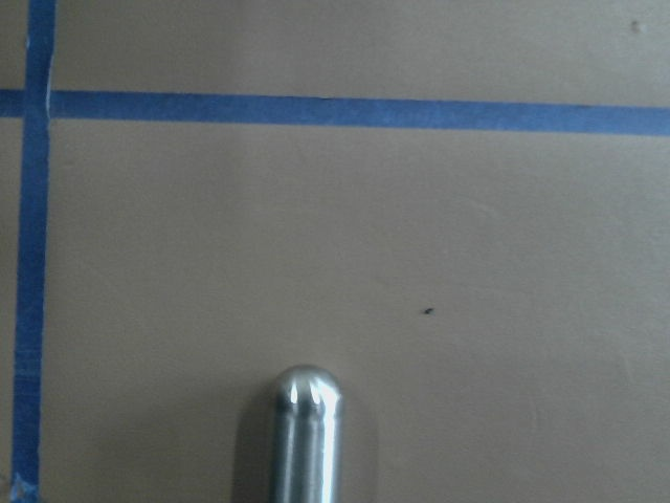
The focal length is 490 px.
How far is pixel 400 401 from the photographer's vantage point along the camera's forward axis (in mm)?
164

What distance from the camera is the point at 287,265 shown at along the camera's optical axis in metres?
0.166

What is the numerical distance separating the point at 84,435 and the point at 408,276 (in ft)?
0.404

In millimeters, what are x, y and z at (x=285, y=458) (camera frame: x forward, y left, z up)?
(151, 16, -63)

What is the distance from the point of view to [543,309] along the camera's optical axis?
164 mm

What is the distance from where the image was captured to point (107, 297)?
166mm

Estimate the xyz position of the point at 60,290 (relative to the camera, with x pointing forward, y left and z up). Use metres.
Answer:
(0.167, 0.094, -0.012)

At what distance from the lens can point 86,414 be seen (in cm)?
16.6

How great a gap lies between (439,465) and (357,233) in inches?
3.27

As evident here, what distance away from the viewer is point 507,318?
0.164 metres

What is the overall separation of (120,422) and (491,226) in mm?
142

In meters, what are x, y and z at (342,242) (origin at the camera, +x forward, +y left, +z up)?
(0.165, -0.002, 0.004)

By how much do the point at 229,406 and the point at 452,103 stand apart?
128mm

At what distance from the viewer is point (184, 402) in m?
0.165

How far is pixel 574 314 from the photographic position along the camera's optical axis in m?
0.164

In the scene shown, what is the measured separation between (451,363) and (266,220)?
0.079m

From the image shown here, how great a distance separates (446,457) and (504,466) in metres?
0.020

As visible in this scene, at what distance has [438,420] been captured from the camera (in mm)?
164
